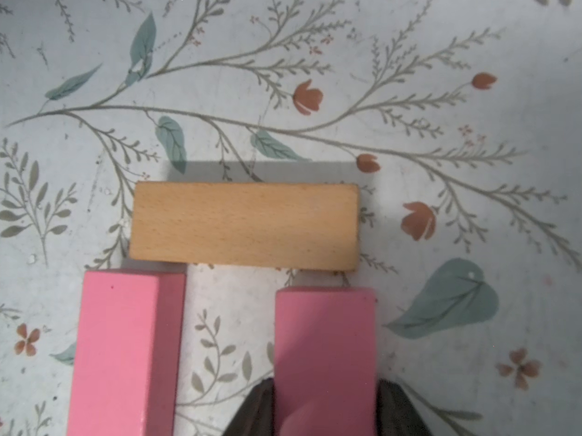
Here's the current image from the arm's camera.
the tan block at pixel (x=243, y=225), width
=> From the image, the width of the tan block at pixel (x=243, y=225) is estimated at 2.4 cm.
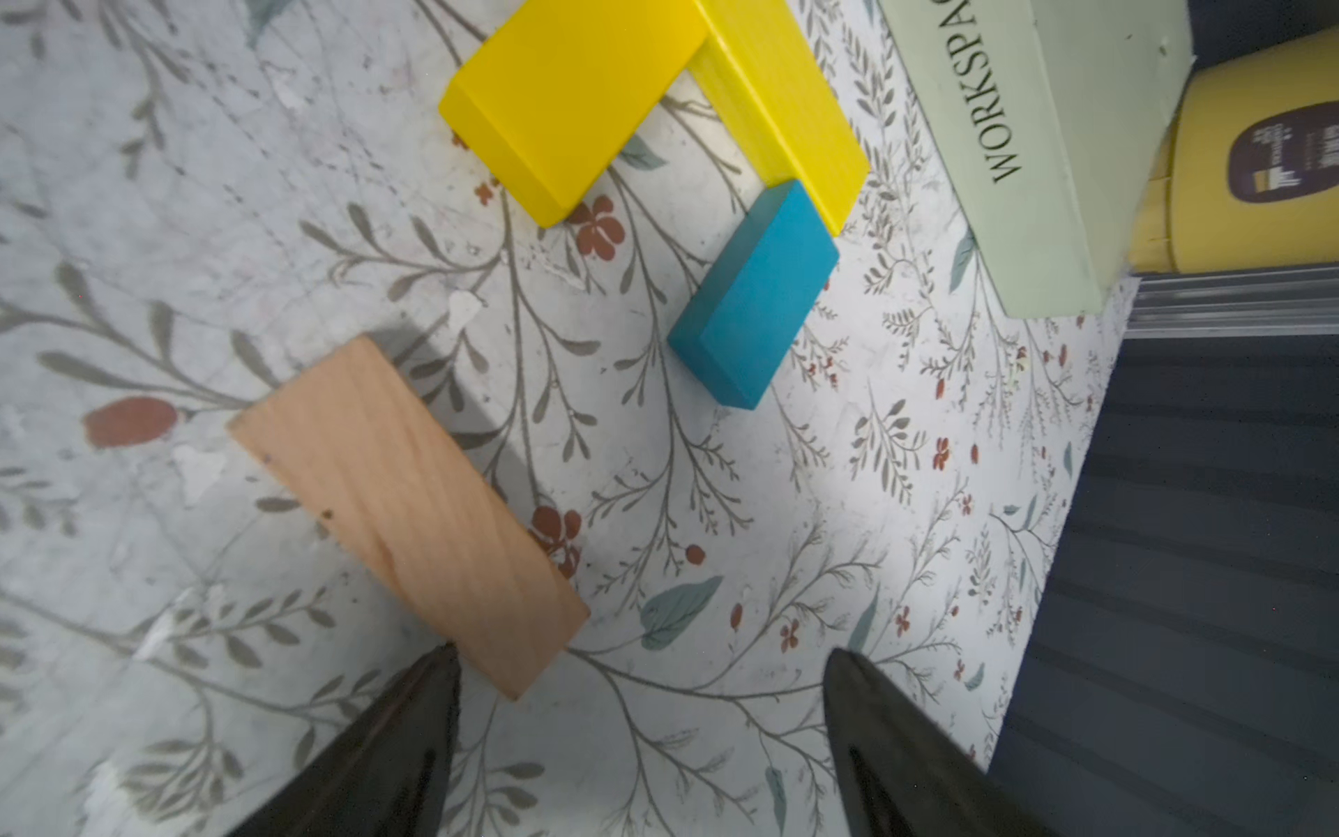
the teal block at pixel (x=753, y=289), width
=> From the image, the width of the teal block at pixel (x=753, y=289) is estimated at 3.3 cm.
